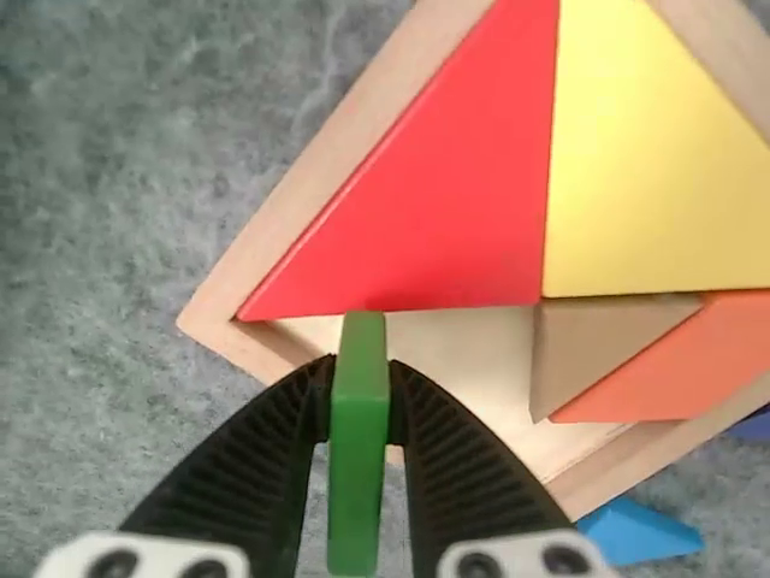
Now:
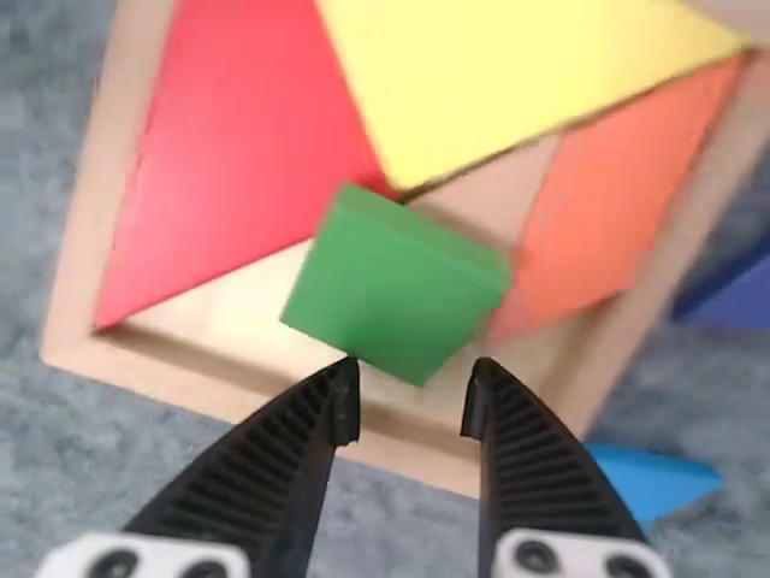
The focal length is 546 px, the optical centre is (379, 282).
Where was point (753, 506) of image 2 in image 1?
[715, 567]
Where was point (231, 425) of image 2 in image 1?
hidden
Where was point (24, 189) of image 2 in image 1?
[176, 191]
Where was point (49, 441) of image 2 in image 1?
[145, 395]
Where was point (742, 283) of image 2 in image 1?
out of view
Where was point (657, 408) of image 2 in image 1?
[668, 483]
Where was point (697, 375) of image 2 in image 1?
[711, 466]
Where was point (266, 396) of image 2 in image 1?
hidden
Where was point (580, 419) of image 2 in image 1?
[607, 487]
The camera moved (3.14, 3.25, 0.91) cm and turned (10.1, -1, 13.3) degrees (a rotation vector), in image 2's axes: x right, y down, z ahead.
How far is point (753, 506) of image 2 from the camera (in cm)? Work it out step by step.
Same point in image 1: (715, 567)
Lens distortion: small
With the camera's turn undone = (715, 567) rotated by (-10.1, 1, -13.3) degrees = (840, 605)
Parallax in y = 605 - 506 = 99 px
Pixels from centre = 605 - 282 = 323 px
Depth = (focal length * move down - pixels from centre * move ahead) / parallax = (546 * 3.25 - 323 * 0.91) / 99 = (1774.5 - 293.93) / 99 = 1480.57 / 99 = 15.0 cm
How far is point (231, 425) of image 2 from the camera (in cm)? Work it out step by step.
Same point in image 1: hidden, so can't triangulate
Depth ~ 13.7 cm
